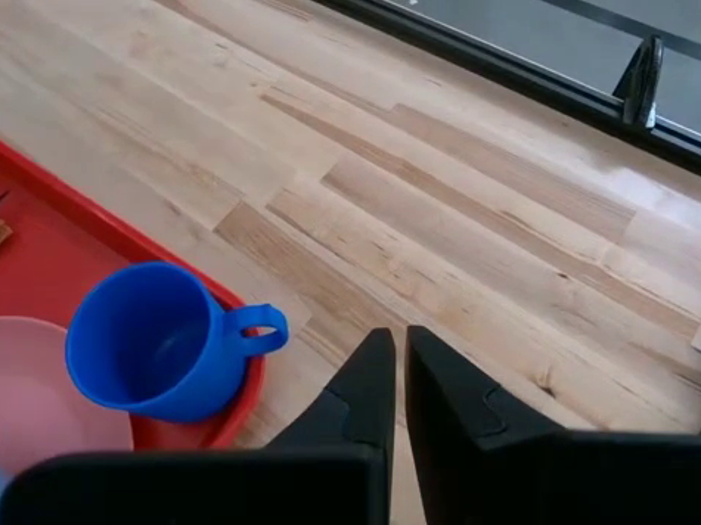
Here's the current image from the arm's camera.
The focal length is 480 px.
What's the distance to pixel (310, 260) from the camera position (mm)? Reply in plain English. The camera is 382 mm from pixel (310, 260).
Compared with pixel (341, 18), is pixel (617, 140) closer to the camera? yes
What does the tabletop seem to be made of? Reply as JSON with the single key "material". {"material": "wood"}
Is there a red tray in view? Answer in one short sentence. Yes, there is a red tray on the left.
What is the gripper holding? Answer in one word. Nothing
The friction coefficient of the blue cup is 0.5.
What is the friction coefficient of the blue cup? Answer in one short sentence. The blue cup's friction coefficient is 0.5.
